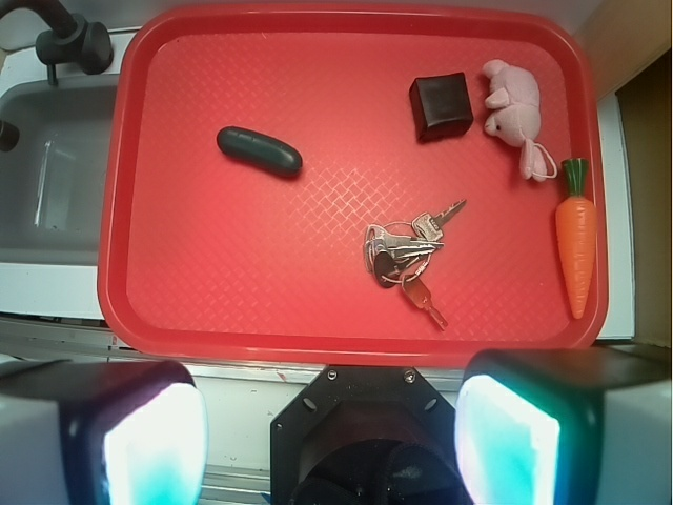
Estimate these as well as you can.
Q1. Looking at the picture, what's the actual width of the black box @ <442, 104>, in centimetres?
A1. around 4.6 centimetres

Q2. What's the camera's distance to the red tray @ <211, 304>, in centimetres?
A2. around 28.7 centimetres

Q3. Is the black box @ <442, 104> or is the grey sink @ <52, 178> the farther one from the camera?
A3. the grey sink

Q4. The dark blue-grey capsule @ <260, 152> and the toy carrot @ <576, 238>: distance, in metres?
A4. around 0.262 metres

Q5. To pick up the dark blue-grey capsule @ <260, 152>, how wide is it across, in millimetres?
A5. around 27 millimetres

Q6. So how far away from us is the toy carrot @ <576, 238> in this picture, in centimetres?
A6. around 26.2 centimetres

